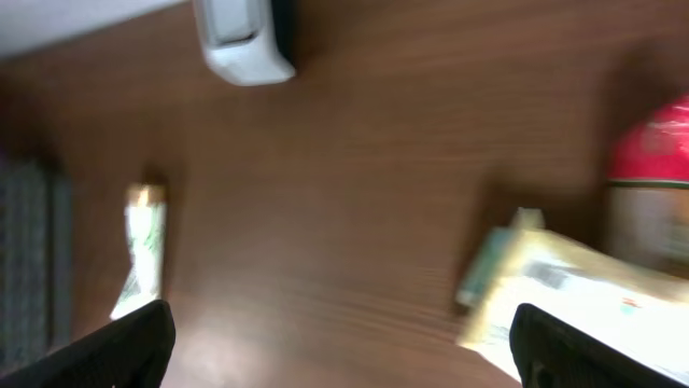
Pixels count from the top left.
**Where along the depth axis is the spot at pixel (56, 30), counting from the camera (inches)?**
24.9

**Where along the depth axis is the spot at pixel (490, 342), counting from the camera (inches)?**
11.1

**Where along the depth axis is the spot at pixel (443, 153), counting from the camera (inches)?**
13.7

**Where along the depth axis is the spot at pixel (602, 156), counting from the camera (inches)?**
11.4

